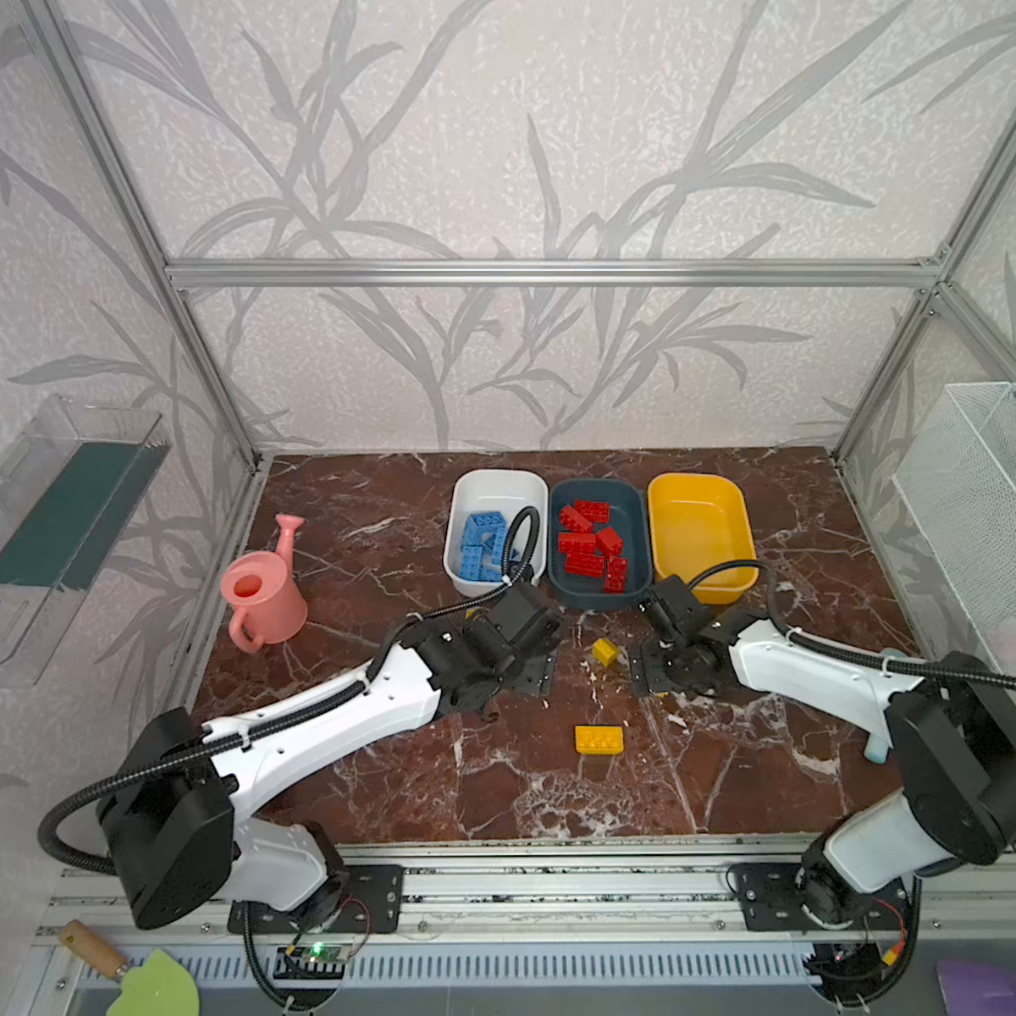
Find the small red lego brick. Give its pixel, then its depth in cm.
(609, 541), 106.1 cm
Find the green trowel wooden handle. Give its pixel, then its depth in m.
(98, 952), 0.702 m
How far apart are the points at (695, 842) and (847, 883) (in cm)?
22.1
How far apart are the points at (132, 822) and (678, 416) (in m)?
1.05
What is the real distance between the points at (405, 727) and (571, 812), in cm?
38.7
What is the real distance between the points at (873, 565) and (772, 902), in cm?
58.4
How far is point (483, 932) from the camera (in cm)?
73.7
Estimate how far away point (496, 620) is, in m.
0.61
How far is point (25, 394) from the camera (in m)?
0.72
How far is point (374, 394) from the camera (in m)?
1.17
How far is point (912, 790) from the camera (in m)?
0.48
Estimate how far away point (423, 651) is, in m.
0.56
